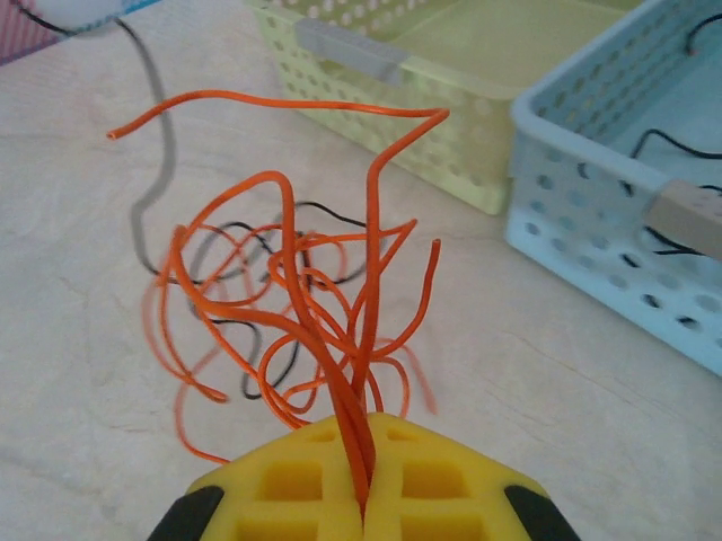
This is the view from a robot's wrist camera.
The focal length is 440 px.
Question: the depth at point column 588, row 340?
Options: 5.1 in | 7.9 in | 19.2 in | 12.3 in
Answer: 7.9 in

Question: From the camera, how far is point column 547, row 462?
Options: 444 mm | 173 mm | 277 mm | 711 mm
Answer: 173 mm

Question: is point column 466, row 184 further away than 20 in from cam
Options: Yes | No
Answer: No

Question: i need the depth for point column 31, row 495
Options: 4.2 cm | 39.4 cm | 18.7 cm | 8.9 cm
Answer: 18.7 cm

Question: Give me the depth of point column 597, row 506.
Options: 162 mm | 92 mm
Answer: 162 mm

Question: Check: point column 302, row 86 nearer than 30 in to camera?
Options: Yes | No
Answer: Yes

